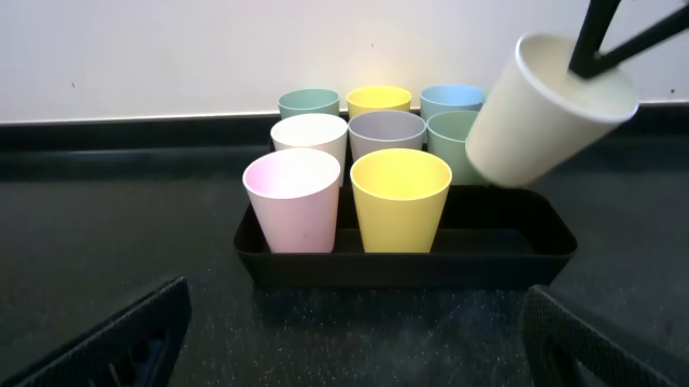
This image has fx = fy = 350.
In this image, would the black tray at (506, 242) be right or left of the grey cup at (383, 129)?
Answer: right
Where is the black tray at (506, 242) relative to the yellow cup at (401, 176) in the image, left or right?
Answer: right
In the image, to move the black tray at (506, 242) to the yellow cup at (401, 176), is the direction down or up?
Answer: up
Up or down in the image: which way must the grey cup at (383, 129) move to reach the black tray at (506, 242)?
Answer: down
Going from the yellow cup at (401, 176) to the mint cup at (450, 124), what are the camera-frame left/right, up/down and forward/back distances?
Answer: right: 5.9 cm, up: 5.5 cm and forward: 5.6 cm
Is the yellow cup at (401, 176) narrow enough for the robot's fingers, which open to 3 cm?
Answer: no
